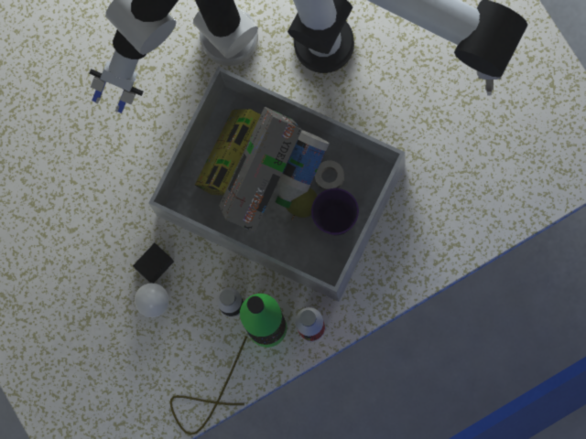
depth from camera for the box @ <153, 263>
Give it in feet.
12.8
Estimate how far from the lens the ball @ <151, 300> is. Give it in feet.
12.6
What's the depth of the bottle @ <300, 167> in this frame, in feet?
12.5
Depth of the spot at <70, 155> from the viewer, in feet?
13.1
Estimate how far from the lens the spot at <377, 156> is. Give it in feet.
12.9
